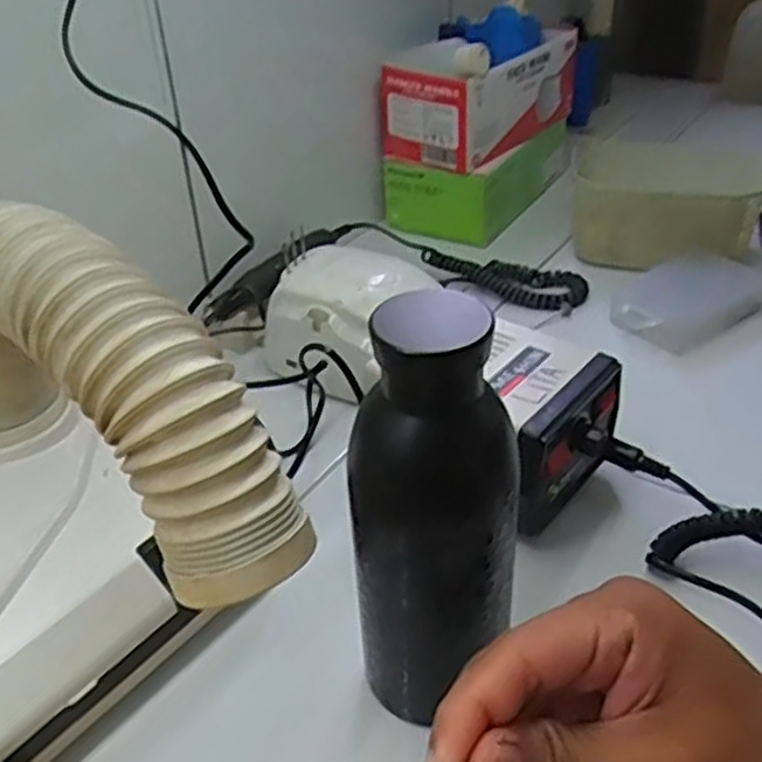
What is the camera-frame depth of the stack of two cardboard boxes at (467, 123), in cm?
84.3
